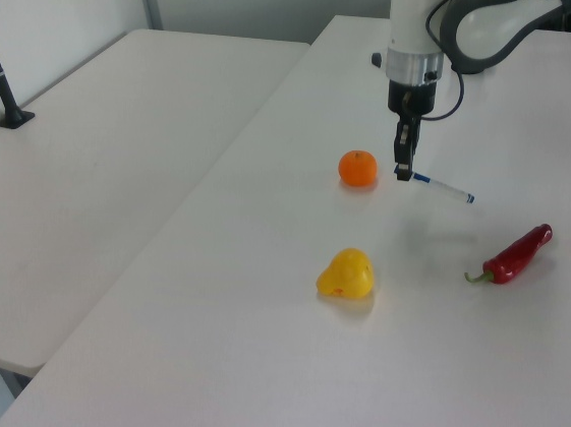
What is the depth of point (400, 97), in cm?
97.0
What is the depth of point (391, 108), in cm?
99.4
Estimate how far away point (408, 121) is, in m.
0.98
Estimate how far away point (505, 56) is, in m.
0.83
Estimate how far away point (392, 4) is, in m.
0.92
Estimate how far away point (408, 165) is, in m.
1.04
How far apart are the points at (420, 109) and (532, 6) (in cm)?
23.8
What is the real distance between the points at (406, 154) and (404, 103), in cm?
8.2
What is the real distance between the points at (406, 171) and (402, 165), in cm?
1.3
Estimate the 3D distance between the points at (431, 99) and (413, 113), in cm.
3.5
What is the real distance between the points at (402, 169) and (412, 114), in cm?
10.8
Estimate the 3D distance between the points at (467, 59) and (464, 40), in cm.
3.0
